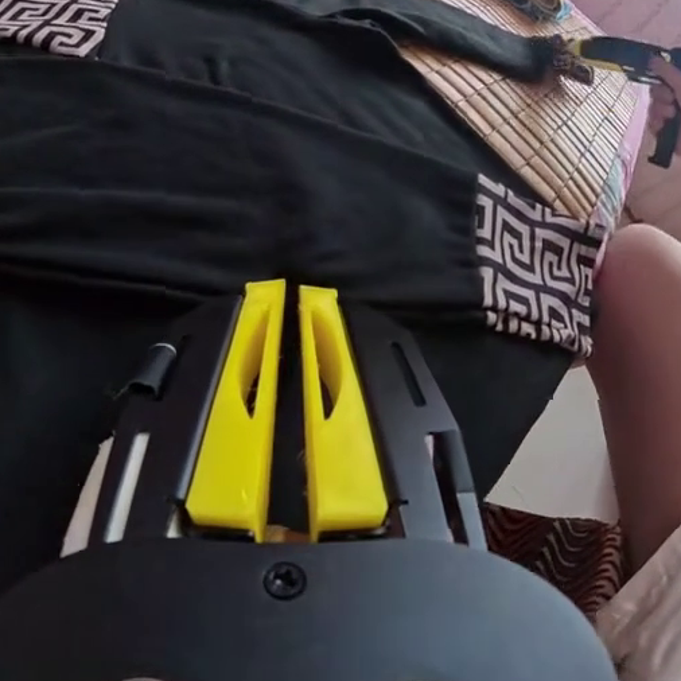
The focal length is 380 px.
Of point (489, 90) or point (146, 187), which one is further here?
point (489, 90)

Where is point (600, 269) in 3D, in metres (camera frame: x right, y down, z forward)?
(0.301, -0.069, 0.376)

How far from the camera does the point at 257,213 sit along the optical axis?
0.647 ft

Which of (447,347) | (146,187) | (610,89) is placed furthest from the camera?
(610,89)

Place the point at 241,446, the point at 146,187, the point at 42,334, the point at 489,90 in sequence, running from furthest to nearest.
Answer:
the point at 489,90 → the point at 146,187 → the point at 42,334 → the point at 241,446

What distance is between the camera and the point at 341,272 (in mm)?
205

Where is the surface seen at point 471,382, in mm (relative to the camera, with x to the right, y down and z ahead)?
(78, 26, 221)

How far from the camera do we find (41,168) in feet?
0.506

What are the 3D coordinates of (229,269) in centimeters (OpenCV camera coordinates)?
(-5.6, -3.5, 18.4)

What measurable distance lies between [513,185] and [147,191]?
0.926ft

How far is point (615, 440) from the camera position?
0.337 metres

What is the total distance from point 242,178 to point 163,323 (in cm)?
9.6

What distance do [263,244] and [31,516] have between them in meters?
0.178

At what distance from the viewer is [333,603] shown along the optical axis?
0.161ft

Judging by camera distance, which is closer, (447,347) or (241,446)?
(241,446)

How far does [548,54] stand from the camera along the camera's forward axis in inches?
15.98

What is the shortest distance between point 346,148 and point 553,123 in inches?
12.44

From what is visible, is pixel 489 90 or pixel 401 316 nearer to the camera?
pixel 401 316

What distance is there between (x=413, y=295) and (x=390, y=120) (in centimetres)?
15.1

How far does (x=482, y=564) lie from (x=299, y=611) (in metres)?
0.029

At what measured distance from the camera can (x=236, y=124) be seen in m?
0.207

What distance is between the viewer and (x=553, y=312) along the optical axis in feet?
0.810

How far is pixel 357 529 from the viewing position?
0.221 ft
